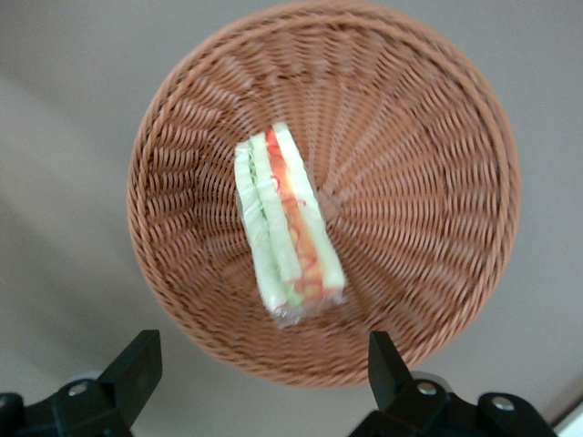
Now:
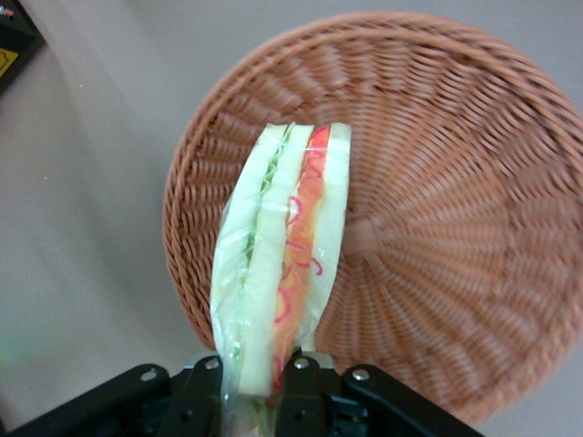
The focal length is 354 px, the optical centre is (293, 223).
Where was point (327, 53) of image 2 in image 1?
[227, 62]
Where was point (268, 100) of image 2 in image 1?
[191, 123]
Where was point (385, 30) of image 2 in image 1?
[269, 26]
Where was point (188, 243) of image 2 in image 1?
[171, 277]
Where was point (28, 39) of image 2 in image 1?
out of view
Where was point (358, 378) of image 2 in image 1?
on the gripper
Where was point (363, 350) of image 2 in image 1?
[363, 305]
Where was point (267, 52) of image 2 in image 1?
[174, 80]
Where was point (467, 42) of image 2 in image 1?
[342, 14]
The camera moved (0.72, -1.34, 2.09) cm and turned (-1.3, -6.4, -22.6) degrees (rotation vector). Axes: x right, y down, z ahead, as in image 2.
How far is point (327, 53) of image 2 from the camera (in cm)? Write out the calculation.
Match in image 1: (227, 62)
Lens distortion: small
Without the rotation = (227, 62) rotated by (1.3, 6.4, 22.6) degrees = (334, 48)
Shift in x = 334 - 327 = 7 px, too small to triangulate
Depth ≈ 23.3 cm
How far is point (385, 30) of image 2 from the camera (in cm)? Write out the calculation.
Match in image 1: (269, 26)
Lens distortion: small
Without the rotation = (269, 26) rotated by (1.3, 6.4, 22.6) degrees = (389, 27)
Shift in x = 389 - 385 = 4 px, too small to triangulate
Depth ≈ 21.4 cm
